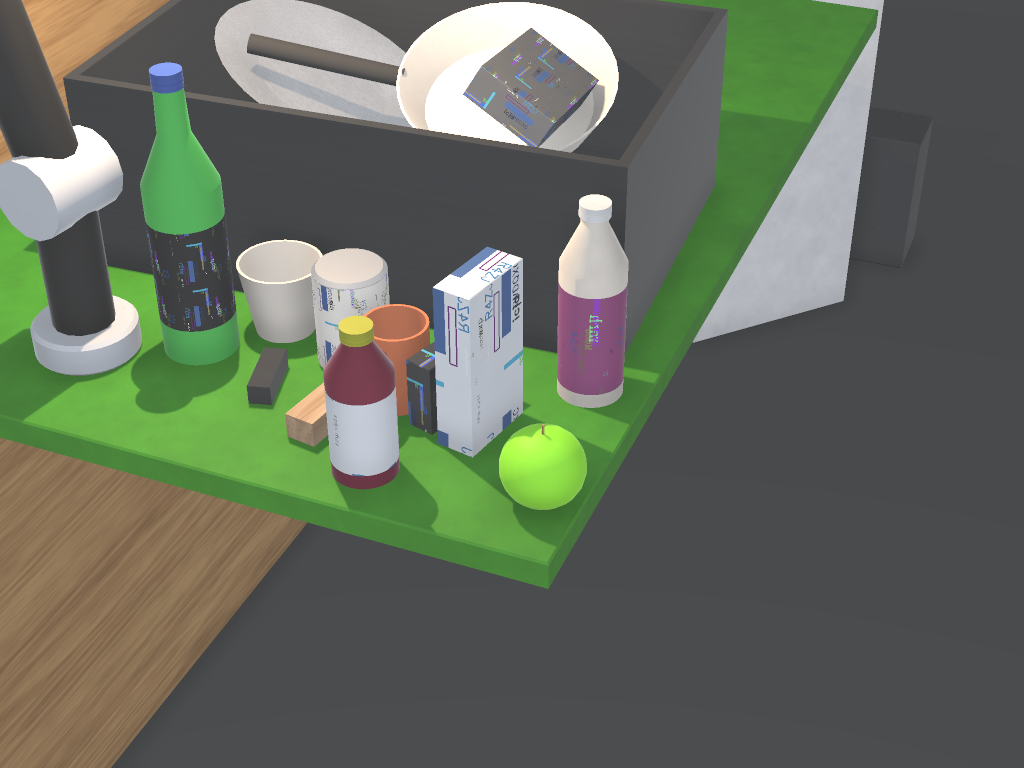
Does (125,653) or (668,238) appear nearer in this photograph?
(668,238)

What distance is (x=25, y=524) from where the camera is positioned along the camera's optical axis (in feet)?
6.852

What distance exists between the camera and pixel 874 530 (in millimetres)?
2876

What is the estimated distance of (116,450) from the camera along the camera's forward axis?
4.982 feet

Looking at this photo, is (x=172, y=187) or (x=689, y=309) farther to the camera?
(x=689, y=309)

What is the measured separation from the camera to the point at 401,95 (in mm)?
1752

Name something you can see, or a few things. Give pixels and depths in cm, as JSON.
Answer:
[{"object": "box", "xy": [478, 350], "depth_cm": 144.4}]

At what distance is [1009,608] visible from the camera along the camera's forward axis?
2.711m

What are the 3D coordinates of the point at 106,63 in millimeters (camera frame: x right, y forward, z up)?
(-427, 1714, 337)

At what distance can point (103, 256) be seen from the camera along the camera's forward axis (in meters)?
1.587

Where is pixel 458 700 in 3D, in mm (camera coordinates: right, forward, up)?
(-84, 2543, -494)

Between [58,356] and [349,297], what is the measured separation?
30.0cm

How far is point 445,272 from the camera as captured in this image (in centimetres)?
163.5

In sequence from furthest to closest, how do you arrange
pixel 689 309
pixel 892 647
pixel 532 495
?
1. pixel 892 647
2. pixel 689 309
3. pixel 532 495

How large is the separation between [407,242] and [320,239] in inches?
3.86

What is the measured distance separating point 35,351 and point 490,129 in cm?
53.4

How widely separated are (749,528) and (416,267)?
1392 mm

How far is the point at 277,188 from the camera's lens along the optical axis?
64.89 inches
